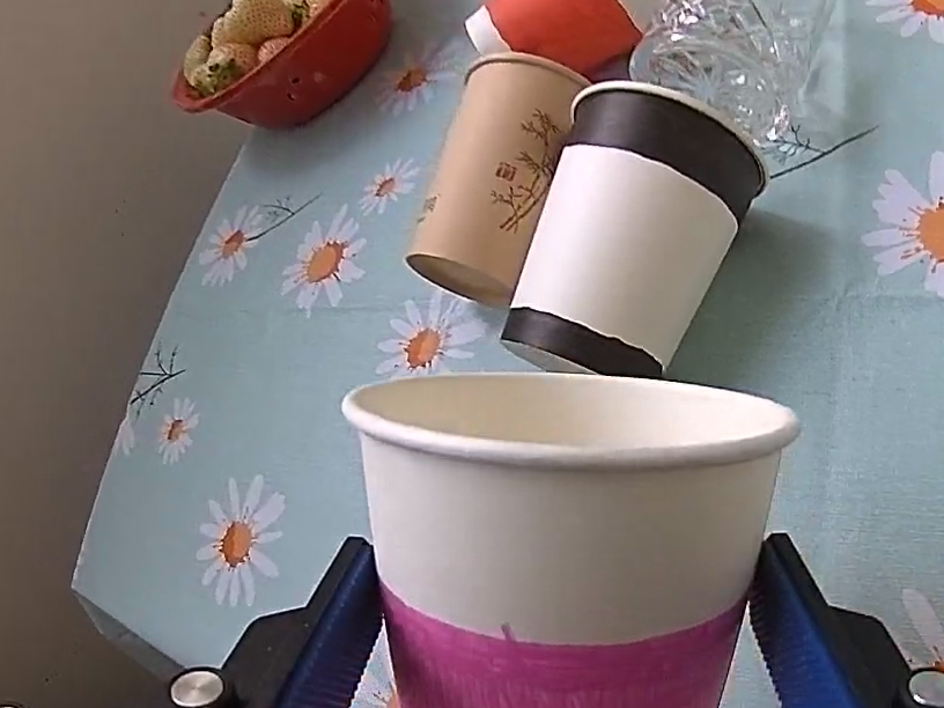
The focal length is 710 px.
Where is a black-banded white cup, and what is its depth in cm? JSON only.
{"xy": [656, 183], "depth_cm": 21.2}
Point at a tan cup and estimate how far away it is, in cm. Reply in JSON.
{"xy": [476, 225], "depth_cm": 25.4}
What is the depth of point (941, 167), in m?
0.236
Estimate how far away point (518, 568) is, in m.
0.084
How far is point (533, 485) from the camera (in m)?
0.082
